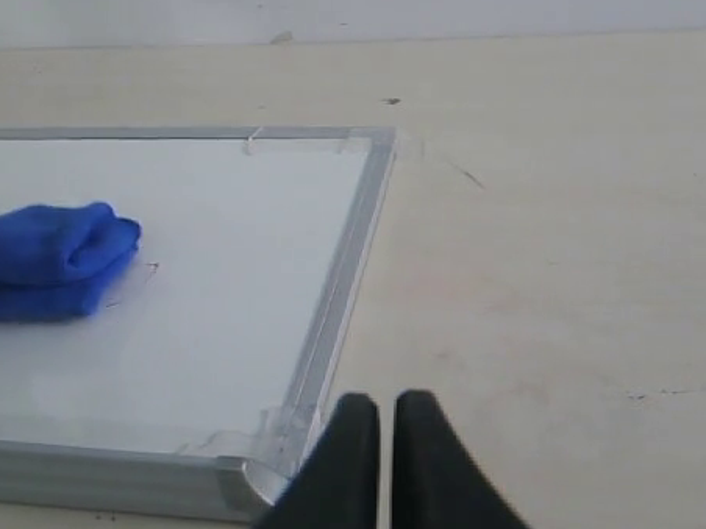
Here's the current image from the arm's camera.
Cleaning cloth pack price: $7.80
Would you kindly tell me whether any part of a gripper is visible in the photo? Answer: Yes, it is.
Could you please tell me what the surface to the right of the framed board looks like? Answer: It is a pale beige surface with some scuffs and faint stains.
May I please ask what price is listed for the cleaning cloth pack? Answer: The listed price is $7.80.
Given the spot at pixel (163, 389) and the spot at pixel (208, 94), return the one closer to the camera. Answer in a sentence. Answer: It looks like the spot at pixel (163, 389) is nearer.
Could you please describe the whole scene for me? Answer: A folded blue cloth rests on a white board with a grey frame, on the left side of the view. The board lies on a pale, worn surface with a few dark marks and faint reddish stains. Two dark gripper fingers reach in from the bottom edge.
